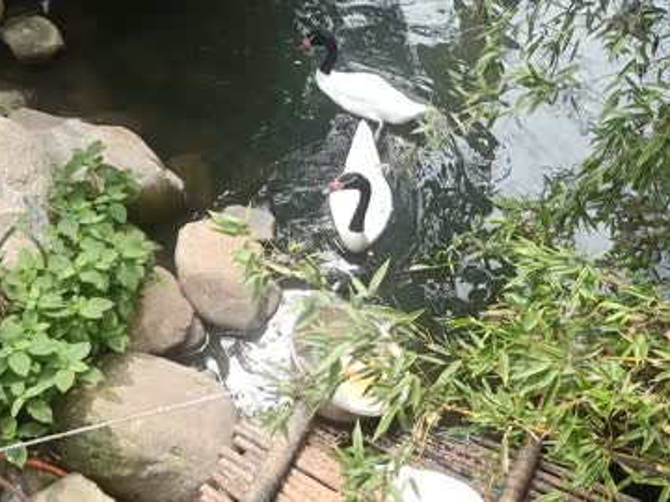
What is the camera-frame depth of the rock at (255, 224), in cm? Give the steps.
Edges: (230, 205), (271, 238)
Actual size across the line of sight ≈ 34.0 cm
Size in the image = √((271 - 230)² + (238 - 205)²) = 53 px
Focal length ≈ 780 px
Depth = focal length × actual size / size in the image = 780 × 34.0 / 53 = 500.4 cm
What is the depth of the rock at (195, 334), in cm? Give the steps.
Edges: (200, 318), (187, 352)
Actual size across the line of sight ≈ 20.5 cm
Size in the image = √((200 - 187)² + (352 - 318)²) = 36 px
Depth = focal length × actual size / size in the image = 780 × 20.5 / 36 = 444.2 cm
